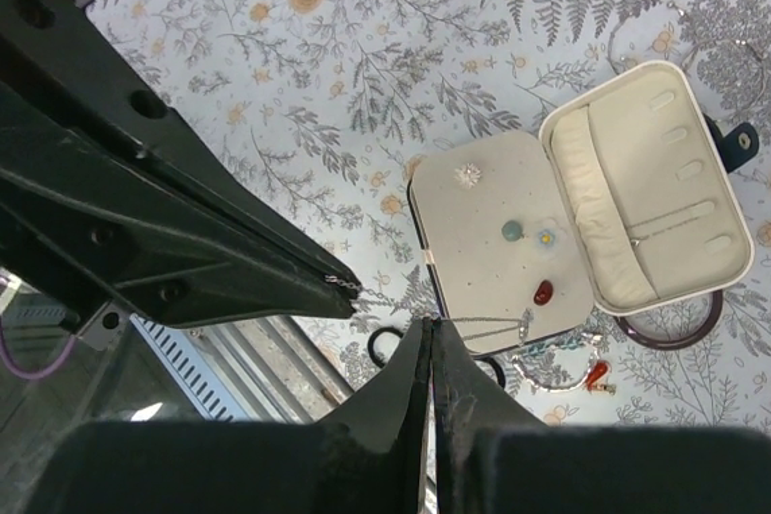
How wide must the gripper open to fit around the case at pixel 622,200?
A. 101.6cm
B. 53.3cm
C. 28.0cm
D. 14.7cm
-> D. 14.7cm
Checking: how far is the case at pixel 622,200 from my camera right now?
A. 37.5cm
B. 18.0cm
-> A. 37.5cm
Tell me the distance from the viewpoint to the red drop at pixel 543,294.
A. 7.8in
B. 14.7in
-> B. 14.7in
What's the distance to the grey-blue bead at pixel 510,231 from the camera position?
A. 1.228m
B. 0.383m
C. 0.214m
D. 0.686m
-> B. 0.383m
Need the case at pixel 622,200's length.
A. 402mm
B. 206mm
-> B. 206mm
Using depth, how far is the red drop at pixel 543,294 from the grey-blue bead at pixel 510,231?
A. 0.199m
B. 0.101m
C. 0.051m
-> C. 0.051m
